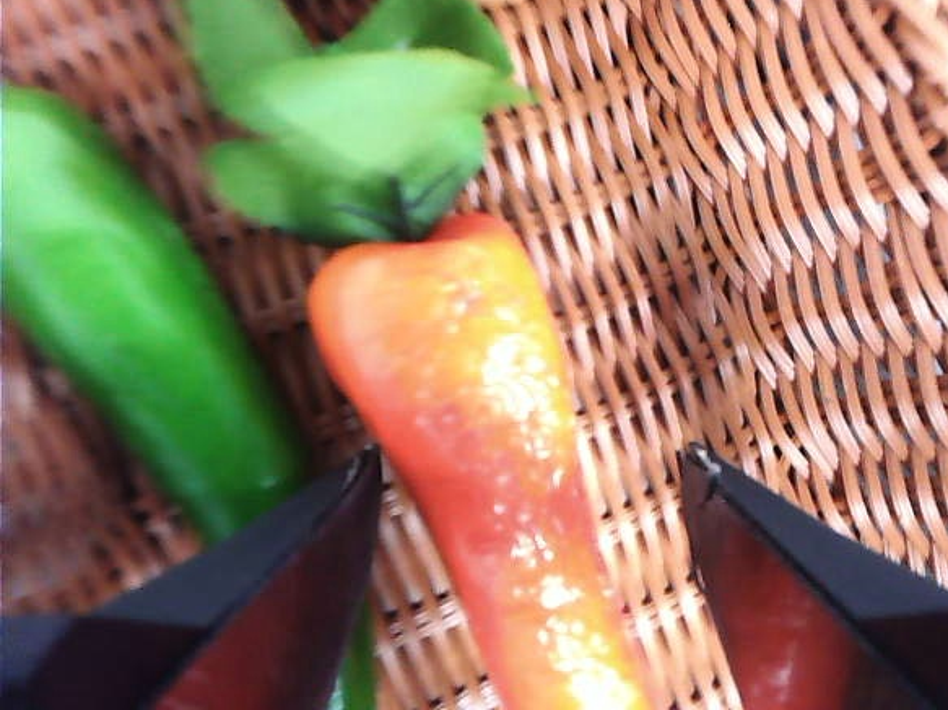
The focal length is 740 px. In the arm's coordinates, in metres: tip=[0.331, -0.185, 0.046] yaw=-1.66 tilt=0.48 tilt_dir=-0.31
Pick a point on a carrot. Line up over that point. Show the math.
Carrot: pixel (478, 432)
Going straight down, the gripper lands at: (532, 470)
Error right in the image ~ -0.011 m
Error up in the image ~ 0.007 m
Image right, in the arm's axes = (cos(yaw), sin(yaw)) = (cos(-1.66), sin(-1.66)) = (-0.089, -0.996)
Image up, in the arm's axes = (-sin(yaw), cos(yaw)) = (0.996, -0.089)
Move = error right * image right + error up * image up = -0.011 * (-0.089, -0.996) + 0.007 * (0.996, -0.089) = (0.008, 0.010) m
Goal = tip + move = (0.331, -0.185) + (0.008, 0.010) = (0.339, -0.175) m
Distance to move = sqrt(0.008**2 + 0.010**2) = 0.013 m
Lined up before moving (within 0.02 m)? 0.013 < 0.02, so yes
